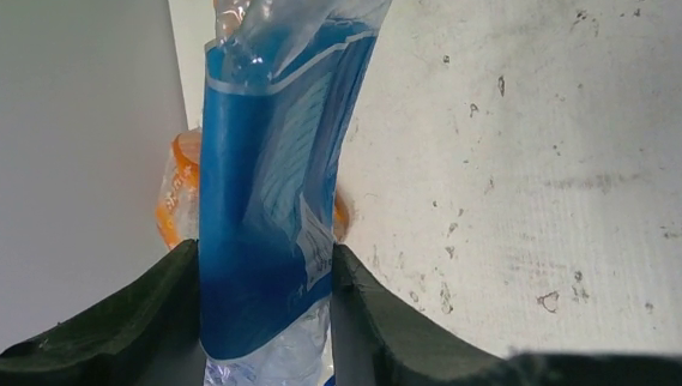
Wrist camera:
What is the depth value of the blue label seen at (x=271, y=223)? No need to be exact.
Around 101 mm.

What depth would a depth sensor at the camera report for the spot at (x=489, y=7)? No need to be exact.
299 mm or so.

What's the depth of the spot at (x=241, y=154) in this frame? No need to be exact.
It's about 90 mm away.

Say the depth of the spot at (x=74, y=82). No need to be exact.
The camera is 666 mm from the spot at (x=74, y=82).

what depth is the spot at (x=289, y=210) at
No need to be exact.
Depth: 104 mm.

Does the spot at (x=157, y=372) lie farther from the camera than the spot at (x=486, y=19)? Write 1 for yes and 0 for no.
0

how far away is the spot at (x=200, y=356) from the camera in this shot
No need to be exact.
About 122 mm from the camera.

